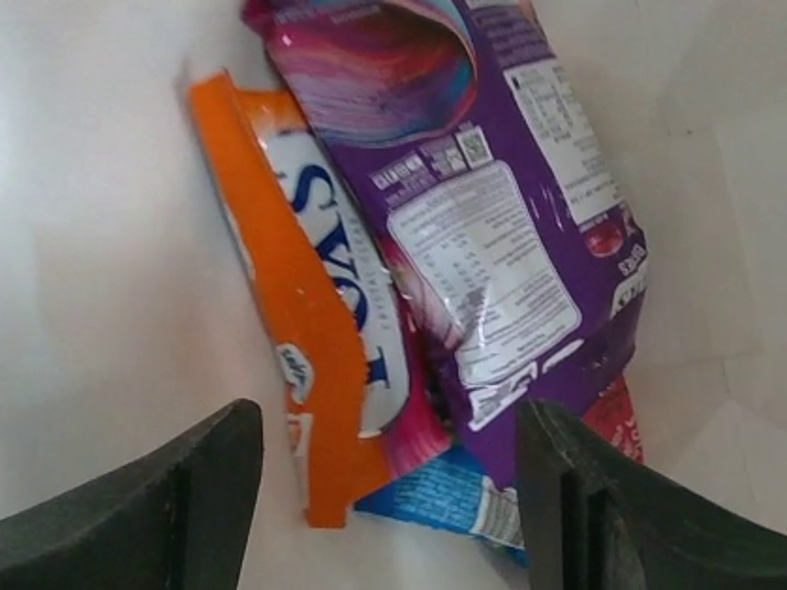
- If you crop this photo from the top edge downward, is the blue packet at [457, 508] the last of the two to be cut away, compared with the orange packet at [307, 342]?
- yes
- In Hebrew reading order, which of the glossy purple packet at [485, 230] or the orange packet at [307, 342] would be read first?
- the glossy purple packet
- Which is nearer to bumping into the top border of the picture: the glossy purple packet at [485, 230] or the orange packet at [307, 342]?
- the glossy purple packet
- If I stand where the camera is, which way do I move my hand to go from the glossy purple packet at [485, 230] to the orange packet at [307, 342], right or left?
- left
